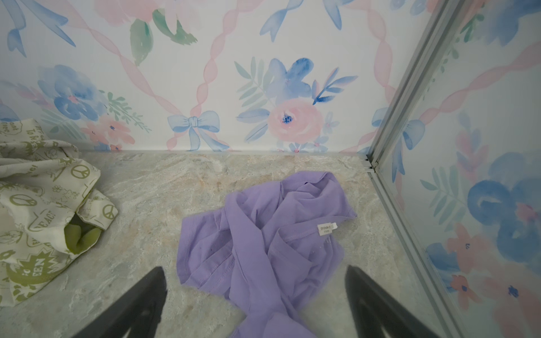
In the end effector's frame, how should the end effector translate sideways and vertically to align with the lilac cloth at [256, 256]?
right by 3 millimeters and down by 148 millimeters
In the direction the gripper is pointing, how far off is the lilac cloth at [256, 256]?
around 135 millimeters
